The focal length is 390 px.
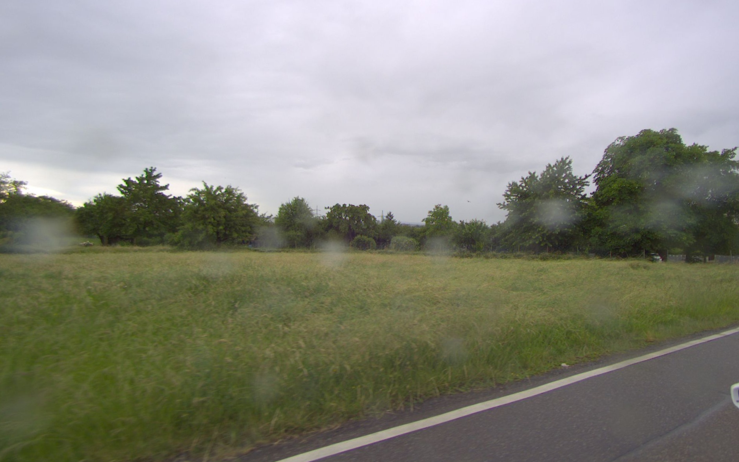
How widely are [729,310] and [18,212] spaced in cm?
4329

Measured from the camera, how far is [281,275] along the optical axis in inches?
387

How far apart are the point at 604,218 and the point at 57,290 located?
3485 cm

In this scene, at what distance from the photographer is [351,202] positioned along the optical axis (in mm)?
58801

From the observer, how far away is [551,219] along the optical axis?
32.7 meters

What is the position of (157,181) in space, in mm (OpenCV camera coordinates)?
(-24387, -5442, 45008)

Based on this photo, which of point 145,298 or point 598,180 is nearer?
point 145,298

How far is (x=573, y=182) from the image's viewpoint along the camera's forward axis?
34.3 meters

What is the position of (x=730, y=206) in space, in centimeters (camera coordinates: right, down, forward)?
(3114, -203, 3310)

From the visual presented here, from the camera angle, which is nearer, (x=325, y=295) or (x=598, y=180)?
(x=325, y=295)

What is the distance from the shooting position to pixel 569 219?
32.0m

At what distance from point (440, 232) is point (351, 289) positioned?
48.1 meters

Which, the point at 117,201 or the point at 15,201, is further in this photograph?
the point at 117,201

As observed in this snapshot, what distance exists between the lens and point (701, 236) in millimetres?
34235

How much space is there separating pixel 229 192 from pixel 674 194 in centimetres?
3956

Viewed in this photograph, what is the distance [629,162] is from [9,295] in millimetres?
35645

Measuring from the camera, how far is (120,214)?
41.2m

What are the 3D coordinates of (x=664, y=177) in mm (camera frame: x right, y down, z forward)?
(22112, -3834, 28848)

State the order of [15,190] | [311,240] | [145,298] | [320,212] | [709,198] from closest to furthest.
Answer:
[145,298] → [709,198] → [15,190] → [311,240] → [320,212]

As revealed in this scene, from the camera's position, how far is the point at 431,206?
54.6 m

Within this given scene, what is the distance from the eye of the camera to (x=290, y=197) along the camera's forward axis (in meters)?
61.4

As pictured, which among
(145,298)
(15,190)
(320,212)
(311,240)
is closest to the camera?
(145,298)

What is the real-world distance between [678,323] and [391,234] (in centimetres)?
4404
